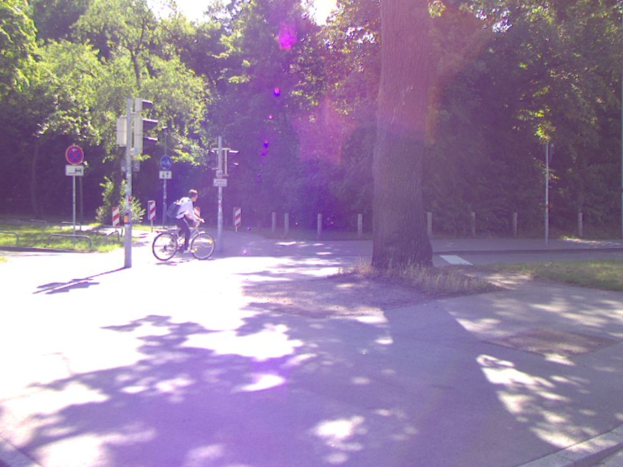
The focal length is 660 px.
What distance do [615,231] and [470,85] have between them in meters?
10.8

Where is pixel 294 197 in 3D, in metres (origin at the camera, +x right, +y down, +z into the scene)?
(-0.75, -1.54, 29.19)

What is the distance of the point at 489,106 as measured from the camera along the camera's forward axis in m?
26.6

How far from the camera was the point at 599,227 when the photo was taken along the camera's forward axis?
29313 millimetres

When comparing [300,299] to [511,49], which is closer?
[300,299]

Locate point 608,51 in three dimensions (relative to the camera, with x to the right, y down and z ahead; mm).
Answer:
(9538, -5671, 22132)

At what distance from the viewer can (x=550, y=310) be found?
8495 mm

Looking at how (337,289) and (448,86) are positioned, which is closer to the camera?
(337,289)

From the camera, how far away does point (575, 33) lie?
2081 centimetres

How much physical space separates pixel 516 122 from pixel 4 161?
41.6 meters

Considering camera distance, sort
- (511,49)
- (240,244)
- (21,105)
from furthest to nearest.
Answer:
1. (21,105)
2. (511,49)
3. (240,244)

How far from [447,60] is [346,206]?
33.6 feet

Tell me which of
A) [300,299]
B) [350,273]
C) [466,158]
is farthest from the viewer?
[466,158]

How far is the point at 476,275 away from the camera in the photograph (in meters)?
11.5

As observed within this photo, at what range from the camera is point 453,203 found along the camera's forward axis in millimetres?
25693

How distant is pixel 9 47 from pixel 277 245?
20.1 metres

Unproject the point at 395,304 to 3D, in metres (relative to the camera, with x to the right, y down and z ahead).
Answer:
(1.08, 0.88, 8.83)

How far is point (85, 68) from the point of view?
101 feet

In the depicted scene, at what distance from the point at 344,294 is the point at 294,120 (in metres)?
23.6

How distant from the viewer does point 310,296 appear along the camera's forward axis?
935 centimetres

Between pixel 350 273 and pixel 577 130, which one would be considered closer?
pixel 350 273

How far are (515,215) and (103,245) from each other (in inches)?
610

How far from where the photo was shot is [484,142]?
26.1m
